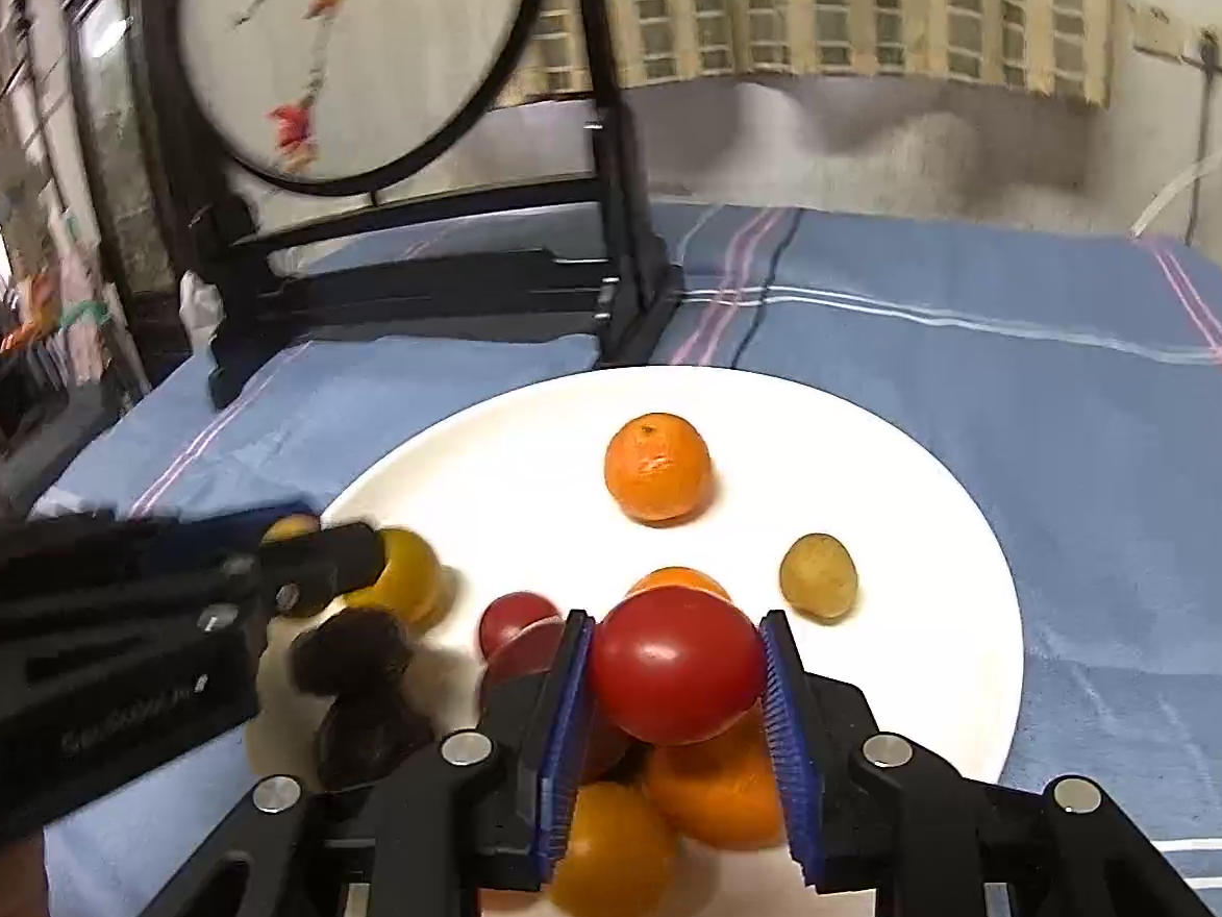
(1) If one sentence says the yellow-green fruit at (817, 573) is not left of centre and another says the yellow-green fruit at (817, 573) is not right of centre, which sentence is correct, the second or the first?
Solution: The first.
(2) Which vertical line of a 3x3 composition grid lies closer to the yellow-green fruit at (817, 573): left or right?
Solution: Right.
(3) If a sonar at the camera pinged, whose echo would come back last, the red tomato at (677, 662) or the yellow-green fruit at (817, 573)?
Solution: The yellow-green fruit.
